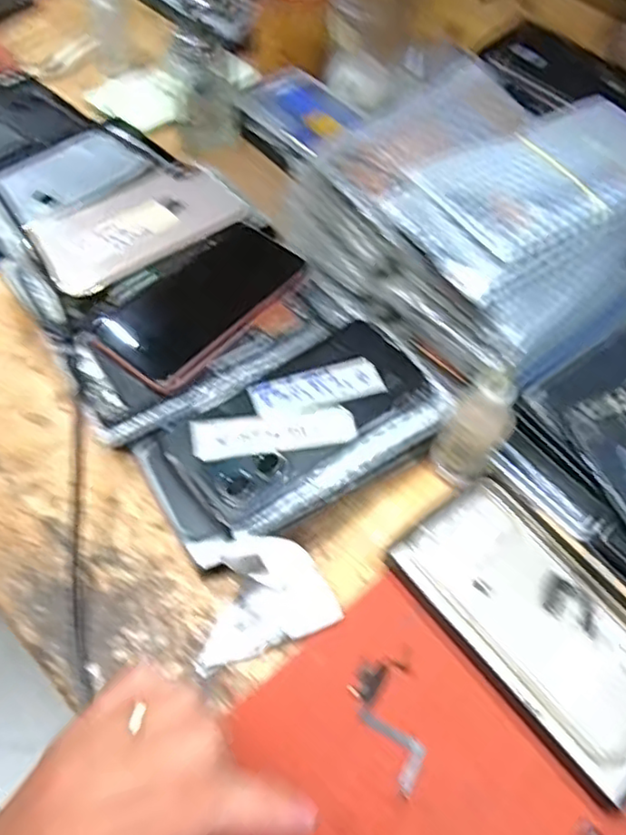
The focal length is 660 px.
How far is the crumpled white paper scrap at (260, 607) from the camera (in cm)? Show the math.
Edge pixels: (193, 667), (341, 607)
Physical size ~ 9.0 cm
Apparent size = sqrt((341 - 193)**2 + (667 - 607)**2) = 160 px
Distance = focal length * physical size / apparent size = 660 * 9.0 / 160 = 37.1 cm
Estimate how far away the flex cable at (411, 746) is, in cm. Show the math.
Edge pixels: (377, 659), (403, 798)
Physical size ~ 7.4 cm
Apparent size = sqrt((403 - 377)**2 + (798 - 659)**2) = 141 px
Distance = focal length * physical size / apparent size = 660 * 7.4 / 141 = 34.6 cm
